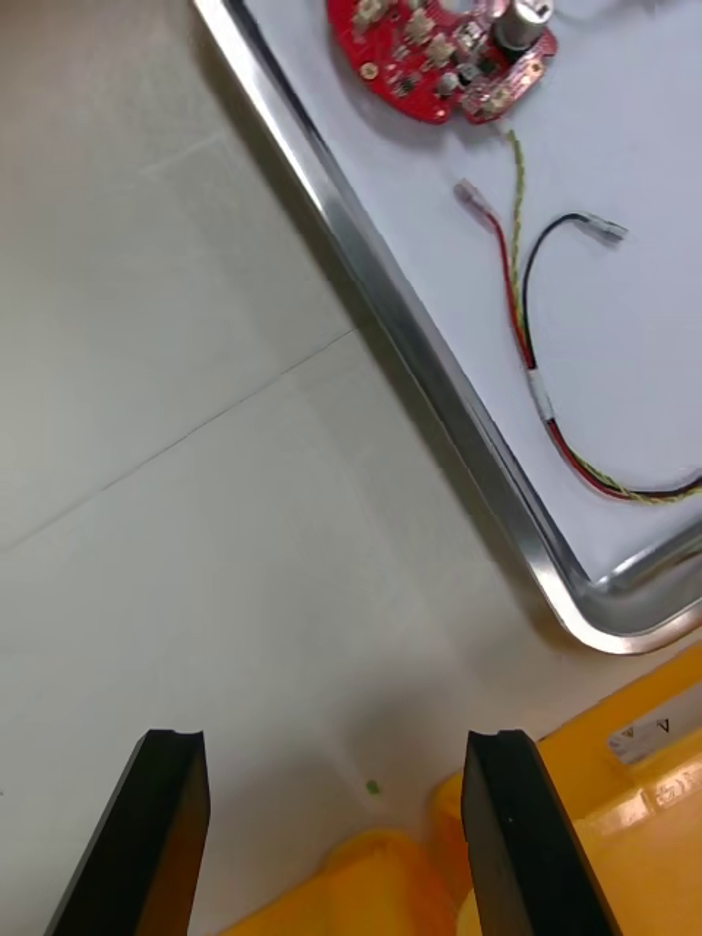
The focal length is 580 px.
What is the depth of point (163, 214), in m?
0.230
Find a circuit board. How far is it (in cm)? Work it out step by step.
Position in the image: (420, 60)
Edges: (350, 62), (546, 62)
Apparent span = 546 - 350 = 196 px
True span ≈ 7.6 cm
Distance = focal length · true span / apparent span = 580 · 7.6 / 196 = 22.5 cm
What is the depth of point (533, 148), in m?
0.239
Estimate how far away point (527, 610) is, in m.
0.272
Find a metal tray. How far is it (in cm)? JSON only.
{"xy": [657, 595], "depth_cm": 27.2}
